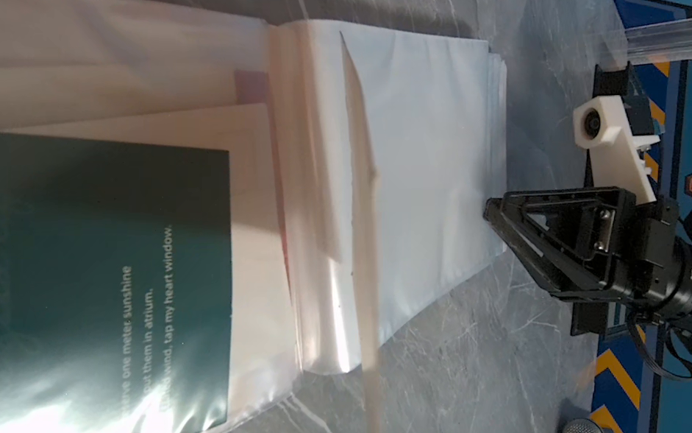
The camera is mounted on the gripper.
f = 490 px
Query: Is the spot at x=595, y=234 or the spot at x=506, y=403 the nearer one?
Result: The spot at x=595, y=234.
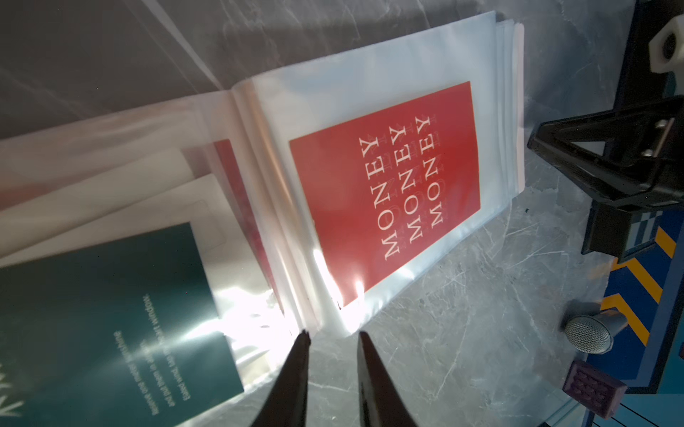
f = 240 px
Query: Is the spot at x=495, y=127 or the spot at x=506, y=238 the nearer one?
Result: The spot at x=495, y=127.
